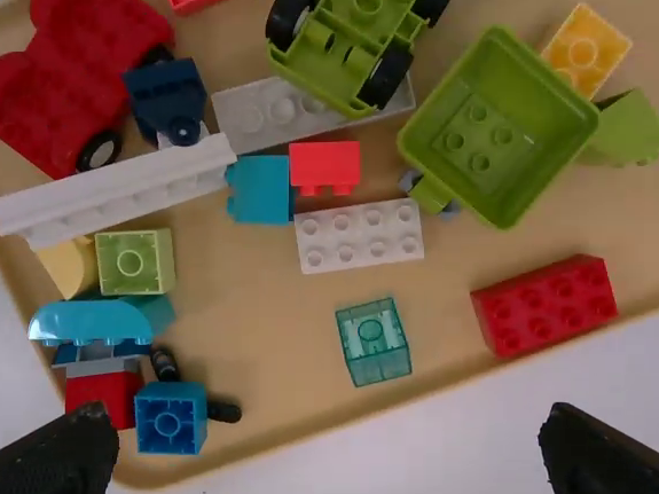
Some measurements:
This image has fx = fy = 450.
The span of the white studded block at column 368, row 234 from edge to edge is 3.1 centimeters.
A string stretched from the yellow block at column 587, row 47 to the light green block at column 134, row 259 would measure 23.6 centimeters.
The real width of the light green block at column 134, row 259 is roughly 3.5 centimeters.
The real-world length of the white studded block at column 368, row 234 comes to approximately 6.3 centimeters.
